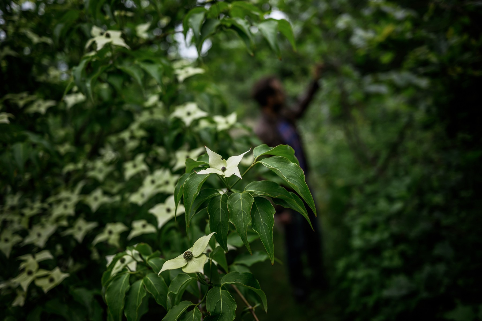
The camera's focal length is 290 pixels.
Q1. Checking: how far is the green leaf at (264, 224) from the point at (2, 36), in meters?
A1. 0.668

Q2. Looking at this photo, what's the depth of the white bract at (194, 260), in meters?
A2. 0.354

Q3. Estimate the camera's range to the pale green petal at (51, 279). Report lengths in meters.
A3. 0.461

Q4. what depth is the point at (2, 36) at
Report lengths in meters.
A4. 0.599

